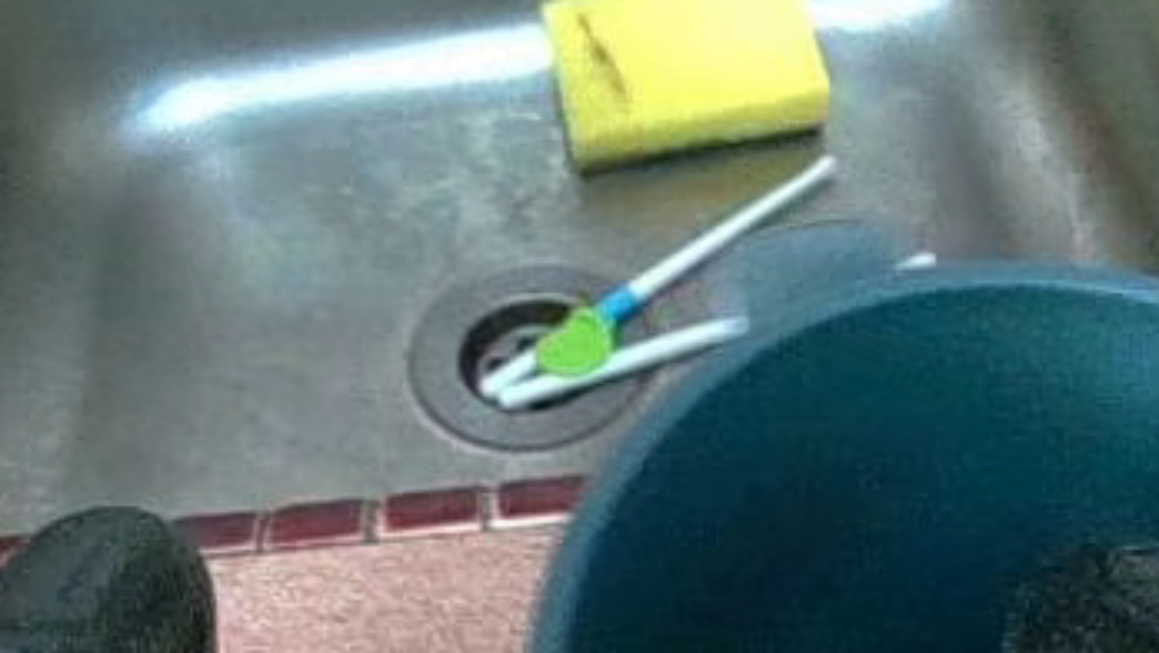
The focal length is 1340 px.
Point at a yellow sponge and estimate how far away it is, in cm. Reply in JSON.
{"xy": [684, 58], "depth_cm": 48.6}
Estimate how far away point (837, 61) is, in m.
0.50
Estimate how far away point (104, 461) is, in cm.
44.5
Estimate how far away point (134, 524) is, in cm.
9.7
